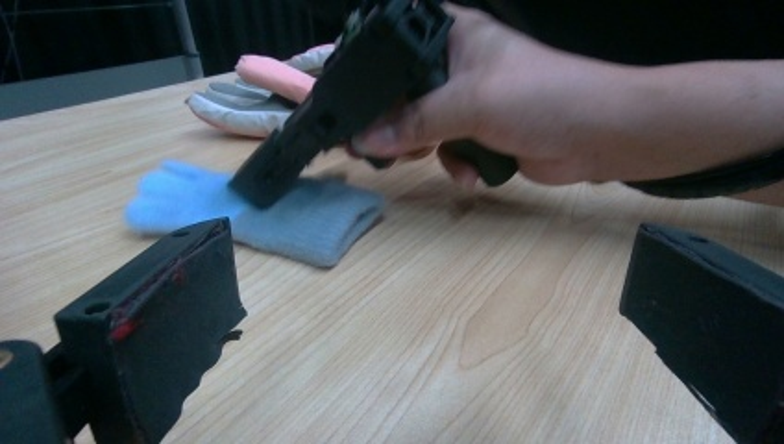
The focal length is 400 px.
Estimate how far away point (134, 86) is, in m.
1.45
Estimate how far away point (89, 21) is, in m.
1.28
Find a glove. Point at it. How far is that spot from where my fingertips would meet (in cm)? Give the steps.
Where the fingertips would meet: at (426, 249), depth ≈ 11.4 cm
Glove: at (298, 222), depth ≈ 21.4 cm
Ahead = object depth - fingertip depth = 21.4 - 11.4 = 10.0 cm
Right of the fingertips ≈ -5.9 cm
Down from the fingertips ≈ -0.7 cm
Distance = √(ahead² + right² + down²) = √(10.0² + (-5.9)² + (-0.7)²) = 11.6 cm
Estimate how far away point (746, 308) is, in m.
0.07
